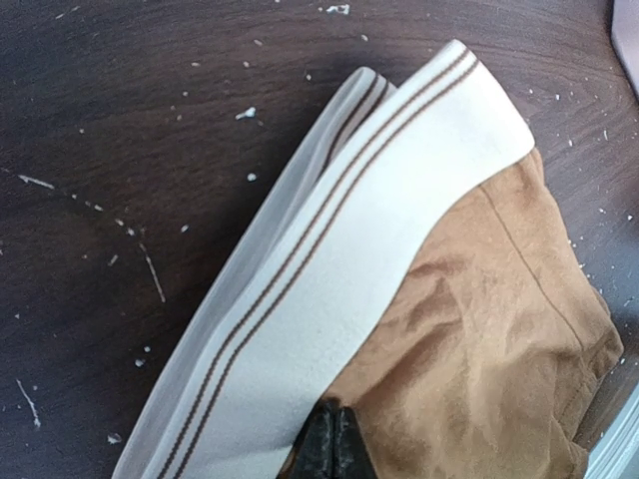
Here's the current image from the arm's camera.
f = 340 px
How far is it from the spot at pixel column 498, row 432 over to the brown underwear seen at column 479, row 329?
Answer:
Around 52mm
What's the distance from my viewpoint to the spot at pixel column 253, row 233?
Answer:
Around 85mm
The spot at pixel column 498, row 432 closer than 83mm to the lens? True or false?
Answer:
False
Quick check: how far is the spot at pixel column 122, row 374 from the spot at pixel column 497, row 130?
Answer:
Around 131mm
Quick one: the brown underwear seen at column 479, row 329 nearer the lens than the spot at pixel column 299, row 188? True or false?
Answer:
False
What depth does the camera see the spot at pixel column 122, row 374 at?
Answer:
Around 74mm
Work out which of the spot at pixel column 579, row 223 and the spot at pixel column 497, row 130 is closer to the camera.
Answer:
The spot at pixel column 497, row 130
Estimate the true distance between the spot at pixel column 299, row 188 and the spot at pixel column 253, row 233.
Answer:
Around 16mm
